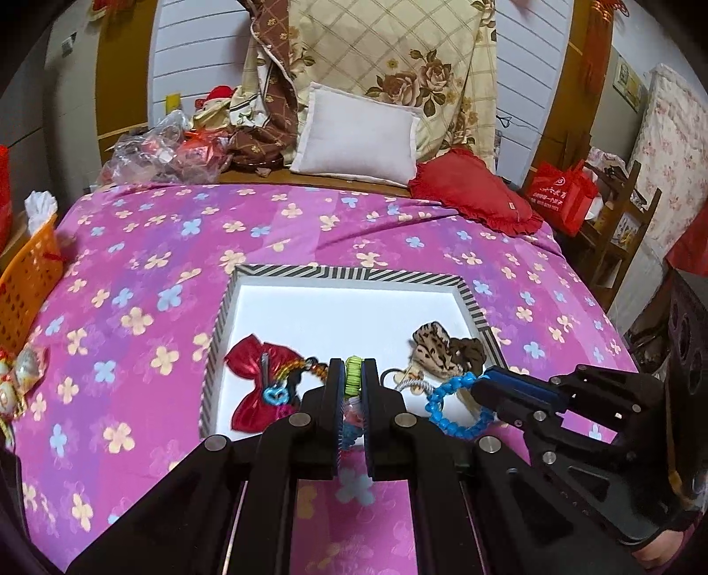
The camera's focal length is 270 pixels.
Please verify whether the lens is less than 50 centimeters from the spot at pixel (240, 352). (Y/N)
Y.
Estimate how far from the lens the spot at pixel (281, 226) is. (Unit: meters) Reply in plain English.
From where the picture was taken, the spot at pixel (281, 226) is about 0.473 meters away.
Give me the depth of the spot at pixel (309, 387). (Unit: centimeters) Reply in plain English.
The z-distance from the camera to the spot at pixel (309, 387) is 26.8 centimeters.
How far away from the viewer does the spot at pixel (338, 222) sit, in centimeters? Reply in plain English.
The depth of the spot at pixel (338, 222) is 49.4 centimeters.
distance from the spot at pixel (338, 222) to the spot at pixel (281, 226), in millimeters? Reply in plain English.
The straight-line distance between the spot at pixel (338, 222) and the spot at pixel (281, 226) is 106 millimeters.
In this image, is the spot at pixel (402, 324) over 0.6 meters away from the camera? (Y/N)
N.
